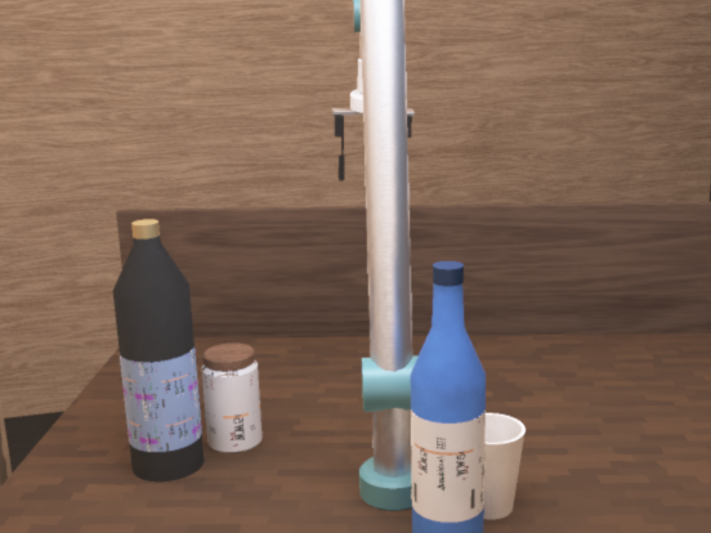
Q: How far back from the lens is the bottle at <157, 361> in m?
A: 1.049
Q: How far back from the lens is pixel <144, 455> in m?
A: 1.085
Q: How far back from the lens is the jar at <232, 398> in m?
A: 1.126
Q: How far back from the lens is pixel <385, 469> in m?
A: 1.011
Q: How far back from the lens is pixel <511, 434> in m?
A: 1.006
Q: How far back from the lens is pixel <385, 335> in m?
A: 0.976
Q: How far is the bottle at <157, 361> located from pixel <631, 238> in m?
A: 0.866
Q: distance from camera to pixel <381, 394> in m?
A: 0.976
